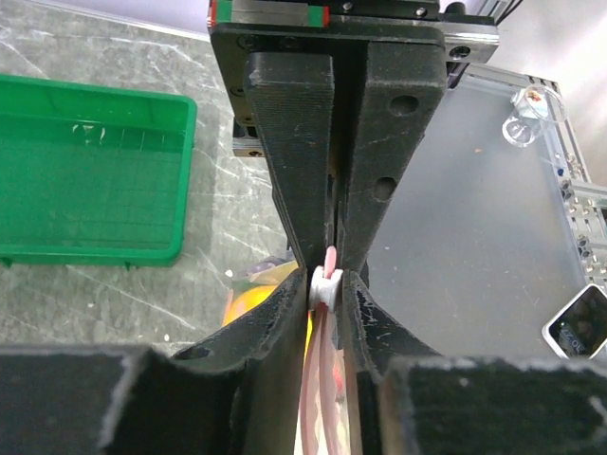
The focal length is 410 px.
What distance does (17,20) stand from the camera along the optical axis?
0.675 m

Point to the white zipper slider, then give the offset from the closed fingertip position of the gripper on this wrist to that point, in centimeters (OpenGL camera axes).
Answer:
[326,282], offset (0.0, -0.1, 0.6)

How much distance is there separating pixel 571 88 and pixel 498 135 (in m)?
0.456

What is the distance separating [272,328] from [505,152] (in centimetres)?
78.3

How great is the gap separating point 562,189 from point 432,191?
0.285 metres

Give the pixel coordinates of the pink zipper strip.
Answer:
(322, 379)

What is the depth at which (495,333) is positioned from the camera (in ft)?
1.863

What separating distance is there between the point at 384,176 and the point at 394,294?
0.463 metres

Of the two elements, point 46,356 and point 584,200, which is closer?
point 46,356

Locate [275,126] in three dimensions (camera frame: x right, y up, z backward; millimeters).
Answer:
(-7, 28, -113)

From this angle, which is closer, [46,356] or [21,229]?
[46,356]

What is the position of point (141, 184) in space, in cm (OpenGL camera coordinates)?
(-21.9, 5.9, -58.2)

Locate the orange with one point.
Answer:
[258,301]

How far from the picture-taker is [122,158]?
59.4cm

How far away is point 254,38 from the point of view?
0.103 meters

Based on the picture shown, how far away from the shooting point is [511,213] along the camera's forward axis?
0.680 m

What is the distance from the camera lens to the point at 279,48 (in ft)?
0.347

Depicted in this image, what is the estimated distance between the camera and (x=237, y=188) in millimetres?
605

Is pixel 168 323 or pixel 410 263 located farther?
pixel 410 263

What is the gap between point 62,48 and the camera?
667mm
